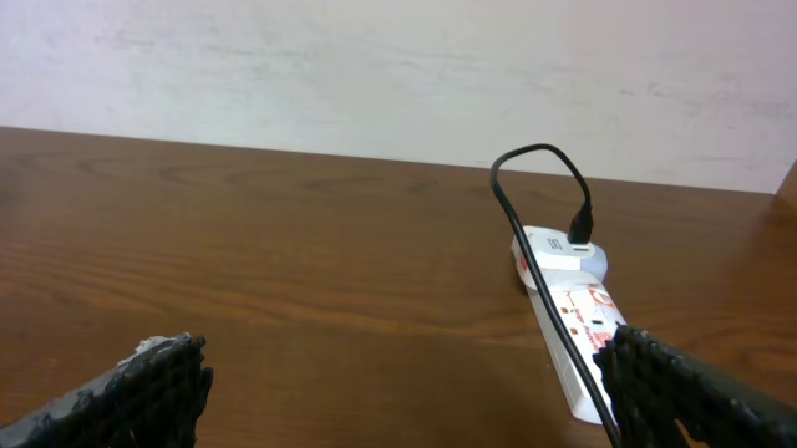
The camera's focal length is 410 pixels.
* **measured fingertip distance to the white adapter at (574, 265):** 31.0 centimetres
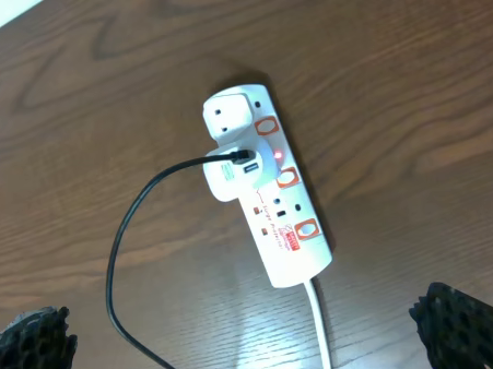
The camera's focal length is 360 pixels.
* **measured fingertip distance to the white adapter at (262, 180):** 24.0 centimetres
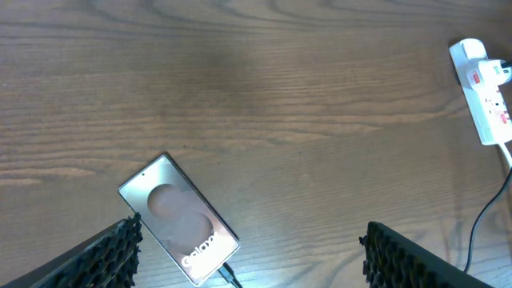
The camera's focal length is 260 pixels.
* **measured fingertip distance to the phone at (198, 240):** 27.7 centimetres
